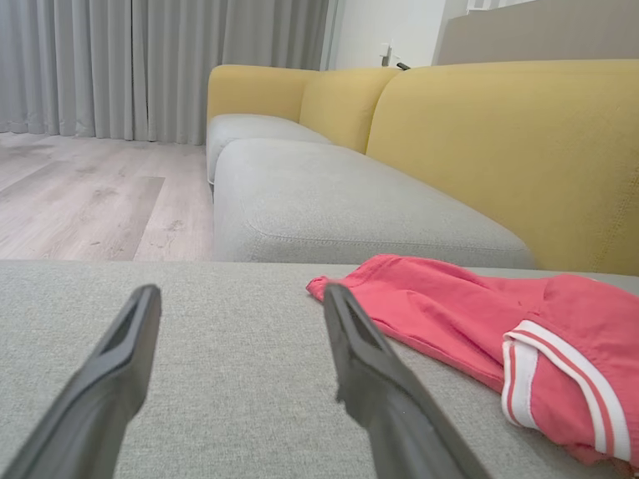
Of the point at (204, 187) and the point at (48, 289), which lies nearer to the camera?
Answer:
point at (48, 289)
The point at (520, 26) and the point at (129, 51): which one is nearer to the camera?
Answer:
point at (520, 26)
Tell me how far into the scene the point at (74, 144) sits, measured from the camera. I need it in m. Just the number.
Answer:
2.90
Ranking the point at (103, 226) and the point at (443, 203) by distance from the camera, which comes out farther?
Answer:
point at (103, 226)
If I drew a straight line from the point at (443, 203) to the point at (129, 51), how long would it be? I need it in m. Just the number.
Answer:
3.23
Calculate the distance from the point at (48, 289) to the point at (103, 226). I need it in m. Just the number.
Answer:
1.30
